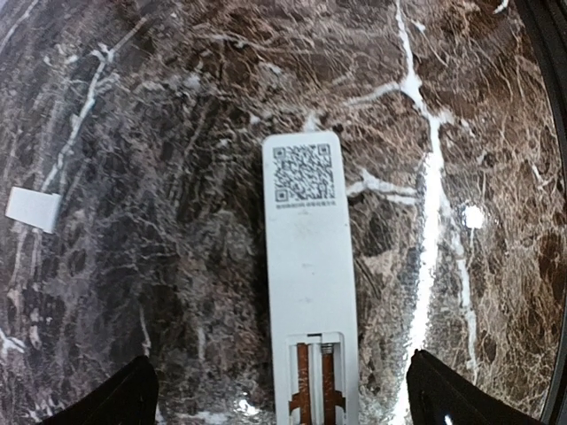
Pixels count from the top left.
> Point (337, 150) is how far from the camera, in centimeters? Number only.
13
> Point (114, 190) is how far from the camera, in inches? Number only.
6
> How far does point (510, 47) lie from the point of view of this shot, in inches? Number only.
6
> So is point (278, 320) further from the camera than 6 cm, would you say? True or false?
true
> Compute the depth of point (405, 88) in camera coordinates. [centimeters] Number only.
16
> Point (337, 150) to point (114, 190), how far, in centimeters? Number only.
13
